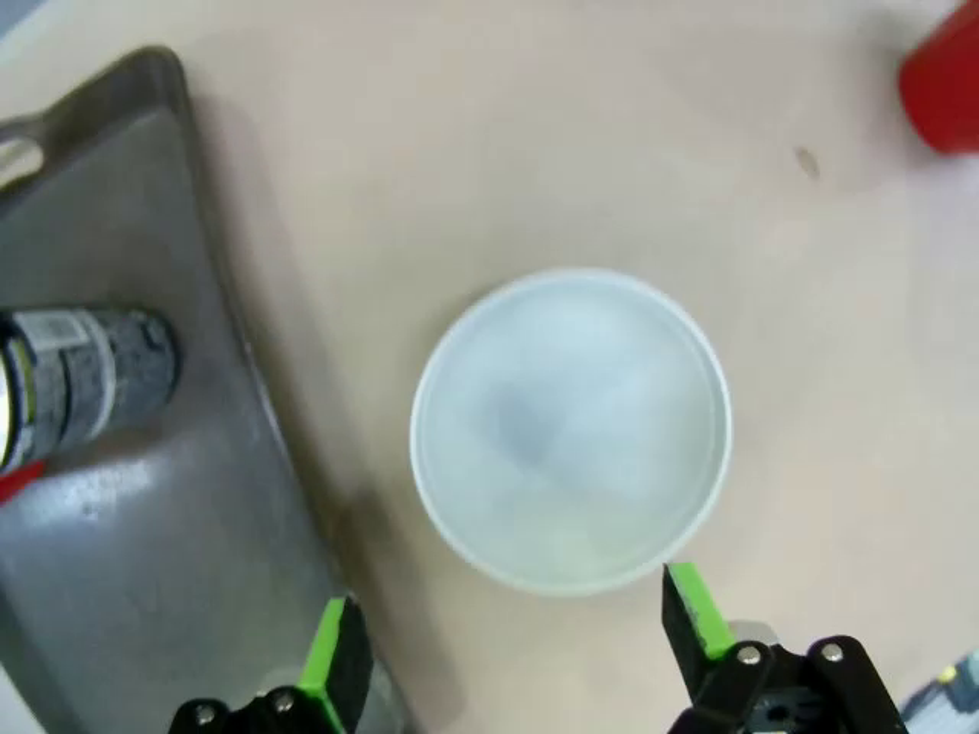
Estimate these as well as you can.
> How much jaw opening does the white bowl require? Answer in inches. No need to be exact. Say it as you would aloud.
four inches
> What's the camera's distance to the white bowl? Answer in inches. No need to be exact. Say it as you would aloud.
nine inches
